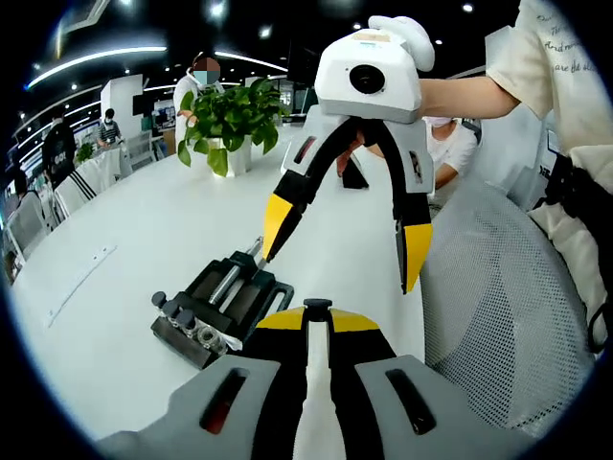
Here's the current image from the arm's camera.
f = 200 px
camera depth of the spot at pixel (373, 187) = 57.7 cm
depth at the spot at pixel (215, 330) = 15.1 cm
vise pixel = (240, 292)
